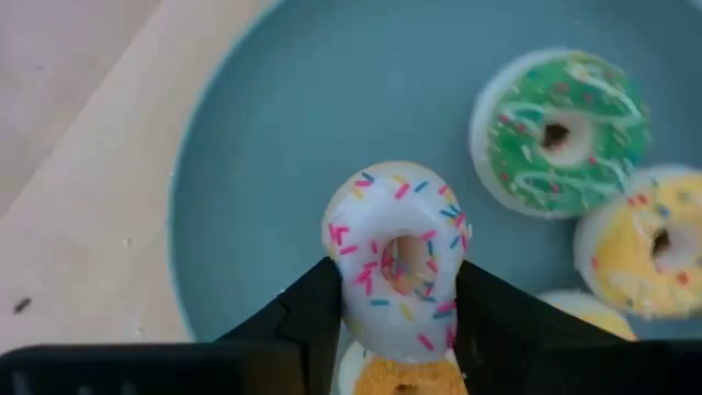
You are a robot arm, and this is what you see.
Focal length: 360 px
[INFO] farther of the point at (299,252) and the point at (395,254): the point at (299,252)
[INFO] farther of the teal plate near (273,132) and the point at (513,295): the teal plate near (273,132)
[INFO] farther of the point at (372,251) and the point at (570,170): the point at (570,170)
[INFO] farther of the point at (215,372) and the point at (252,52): the point at (252,52)
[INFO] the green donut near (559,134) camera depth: 12.1 centimeters
